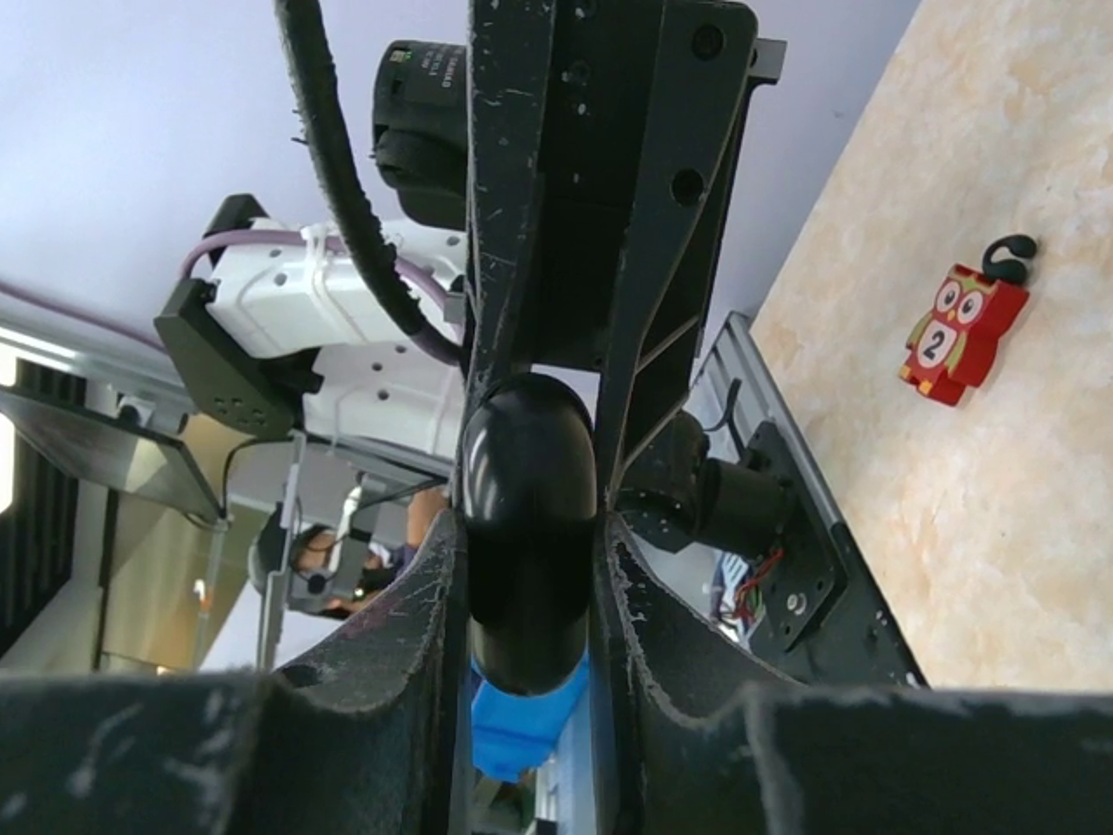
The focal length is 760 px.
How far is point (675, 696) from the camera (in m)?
0.07
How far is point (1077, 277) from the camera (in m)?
0.35
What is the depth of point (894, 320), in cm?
49.3
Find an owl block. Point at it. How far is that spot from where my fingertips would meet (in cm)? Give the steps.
Where the fingertips would meet: pixel (542, 526), depth: about 14.9 cm
Owl block: pixel (959, 331), depth: about 39.6 cm
Forward = object depth - fingertip depth = 39.6 - 14.9 = 24.7 cm
Right of the fingertips: about 21.4 cm
Down from the fingertips: about -6.9 cm
Straight-line distance = sqrt(forward^2 + right^2 + down^2) = sqrt(24.7^2 + 21.4^2 + (-6.9)^2) = 33.4 cm
